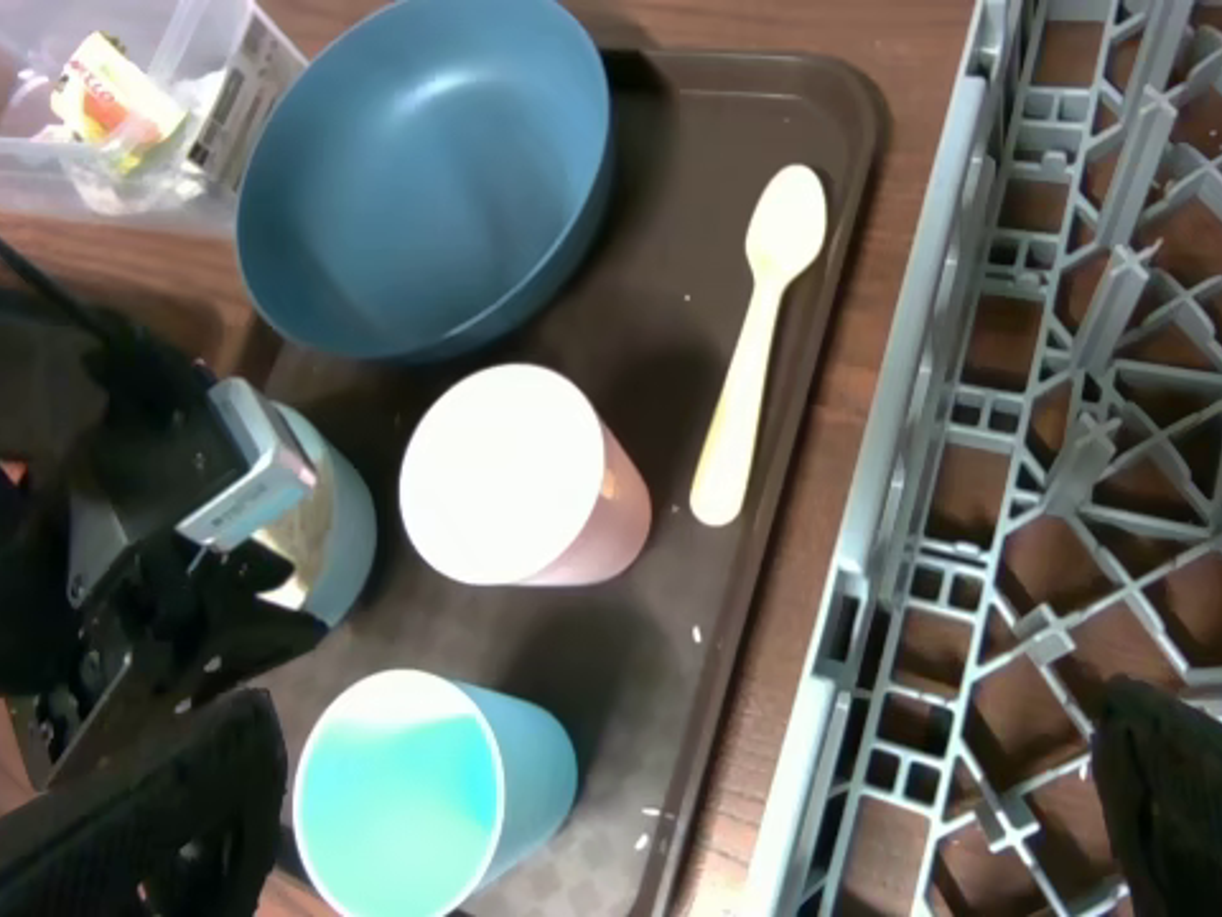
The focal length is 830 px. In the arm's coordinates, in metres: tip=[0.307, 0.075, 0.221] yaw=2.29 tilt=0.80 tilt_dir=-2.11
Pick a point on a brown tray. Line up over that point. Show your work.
Brown tray: pixel (591, 650)
Going straight down, the gripper lands at: (835, 745)
Gap right in the picture ≈ -0.108 m
Gap up in the picture ≈ 0.036 m
Picture right, in the arm's axes = (cos(yaw), sin(yaw)) = (cos(2.29), sin(2.29)) = (-0.659, 0.752)
Picture up, in the arm's axes = (-sin(yaw), cos(yaw)) = (-0.752, -0.659)
Move = gap right · picture right + gap up · picture up = -0.108 · (-0.659, 0.752) + 0.036 · (-0.752, -0.659) = (0.044, -0.105) m
Goal = tip + move = (0.307, 0.075) + (0.044, -0.105) = (0.351, -0.030) m
Length of the move = √(0.044² + (-0.105)²) = 0.114 m
Lined up to begin with (within 0.02 m)? 0.114 ≥ 0.02, so no
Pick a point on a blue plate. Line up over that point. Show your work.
Blue plate: pixel (421, 202)
Going straight down, the gripper lands at: (835, 745)
Gap right in the picture ≈ -0.208 m
Gap up in the picture ≈ 0.268 m
Picture right, in the arm's axes = (cos(yaw), sin(yaw)) = (cos(2.29), sin(2.29)) = (-0.659, 0.752)
Picture up, in the arm's axes = (-sin(yaw), cos(yaw)) = (-0.752, -0.659)
Move = gap right · picture right + gap up · picture up = -0.208 · (-0.659, 0.752) + 0.268 · (-0.752, -0.659) = (-0.064, -0.333) m
Goal = tip + move = (0.307, 0.075) + (-0.064, -0.333) = (0.243, -0.258) m
Length of the move = √((-0.064)² + (-0.333)²) = 0.339 m
Lined up to begin with (within 0.02 m)? 0.339 ≥ 0.02, so no
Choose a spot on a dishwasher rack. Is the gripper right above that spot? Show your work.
Dishwasher rack: pixel (1146, 378)
Going straight down, the gripper lands at: (835, 745)
Gap right in the picture ≈ 0.111 m
Gap up in the picture ≈ 0.126 m
Picture right, in the arm's axes = (cos(yaw), sin(yaw)) = (cos(2.29), sin(2.29)) = (-0.659, 0.752)
Picture up, in the arm's axes = (-sin(yaw), cos(yaw)) = (-0.752, -0.659)
Move = gap right · picture right + gap up · picture up = 0.111 · (-0.659, 0.752) + 0.126 · (-0.752, -0.659) = (-0.168, 0.000) m
Goal = tip + move = (0.307, 0.075) + (-0.168, 0.000) = (0.139, 0.075) m
Length of the move = √((-0.168)² + 0.000²) = 0.168 m
Lined up (within 0.02 m)? 0.168 ≥ 0.02, so no
